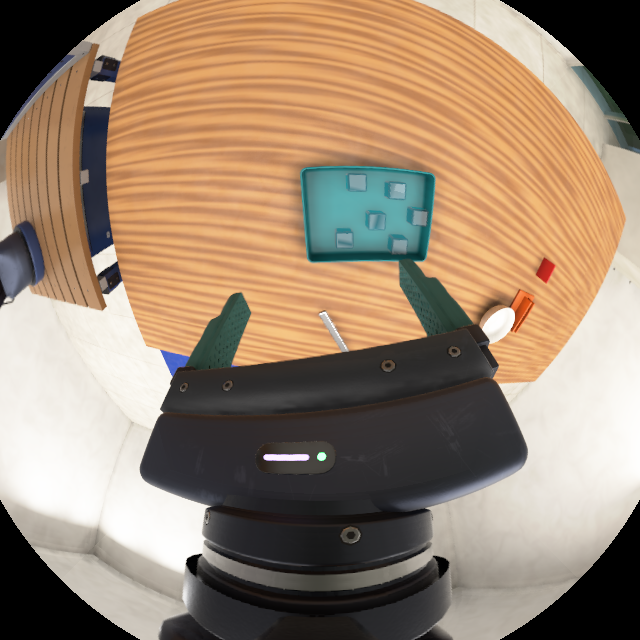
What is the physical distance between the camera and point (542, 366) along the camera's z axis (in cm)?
61.1

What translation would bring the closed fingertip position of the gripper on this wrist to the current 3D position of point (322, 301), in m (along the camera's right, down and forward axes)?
(0.005, -0.013, 0.278)

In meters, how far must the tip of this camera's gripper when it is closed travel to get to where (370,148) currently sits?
0.269

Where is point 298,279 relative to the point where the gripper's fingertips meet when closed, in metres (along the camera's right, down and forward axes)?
(-0.039, -0.052, 0.249)

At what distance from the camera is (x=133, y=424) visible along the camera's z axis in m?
3.043

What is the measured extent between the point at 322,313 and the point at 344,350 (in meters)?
0.116

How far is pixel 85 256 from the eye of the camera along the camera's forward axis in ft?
0.855

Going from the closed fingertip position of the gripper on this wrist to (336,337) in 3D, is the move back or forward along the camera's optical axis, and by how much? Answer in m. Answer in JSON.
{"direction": "forward", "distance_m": 0.325}

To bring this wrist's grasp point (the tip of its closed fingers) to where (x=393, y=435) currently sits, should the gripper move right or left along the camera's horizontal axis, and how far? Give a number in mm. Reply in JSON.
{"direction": "right", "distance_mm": 16}

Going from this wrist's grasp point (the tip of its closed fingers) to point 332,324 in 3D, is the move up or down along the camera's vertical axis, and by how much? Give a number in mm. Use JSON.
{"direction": "down", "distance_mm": 32}

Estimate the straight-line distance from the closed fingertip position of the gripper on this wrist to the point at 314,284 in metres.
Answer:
0.259

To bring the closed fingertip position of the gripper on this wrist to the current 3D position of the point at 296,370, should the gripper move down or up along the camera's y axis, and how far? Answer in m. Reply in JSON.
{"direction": "down", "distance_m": 0.038}

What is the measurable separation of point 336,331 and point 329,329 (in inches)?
0.63

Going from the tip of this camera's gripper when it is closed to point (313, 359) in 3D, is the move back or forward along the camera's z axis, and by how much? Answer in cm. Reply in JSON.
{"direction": "back", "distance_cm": 8.3}

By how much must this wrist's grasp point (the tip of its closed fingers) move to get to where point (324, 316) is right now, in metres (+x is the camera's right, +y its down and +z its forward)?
(0.009, 0.016, 0.291)

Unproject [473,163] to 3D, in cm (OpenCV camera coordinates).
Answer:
(26.4, -26.9, 24.7)

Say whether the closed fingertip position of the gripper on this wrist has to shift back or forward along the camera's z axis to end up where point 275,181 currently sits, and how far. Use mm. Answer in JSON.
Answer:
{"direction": "forward", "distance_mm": 141}

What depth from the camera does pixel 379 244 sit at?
1.158 feet

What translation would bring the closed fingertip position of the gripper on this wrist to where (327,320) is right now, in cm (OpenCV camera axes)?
(1.5, 2.4, 29.7)
